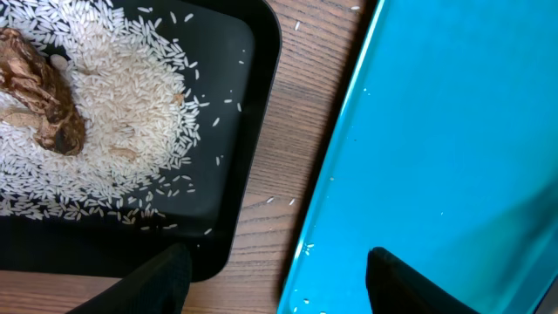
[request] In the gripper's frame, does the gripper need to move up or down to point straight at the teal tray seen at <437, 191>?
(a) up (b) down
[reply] b
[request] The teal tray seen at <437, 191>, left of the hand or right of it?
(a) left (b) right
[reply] b
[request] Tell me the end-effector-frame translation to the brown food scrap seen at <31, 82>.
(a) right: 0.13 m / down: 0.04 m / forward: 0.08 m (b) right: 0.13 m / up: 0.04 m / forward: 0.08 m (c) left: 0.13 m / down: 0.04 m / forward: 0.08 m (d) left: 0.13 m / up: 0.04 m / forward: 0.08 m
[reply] d
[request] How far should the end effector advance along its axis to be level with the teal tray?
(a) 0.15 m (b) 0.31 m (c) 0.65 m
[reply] a
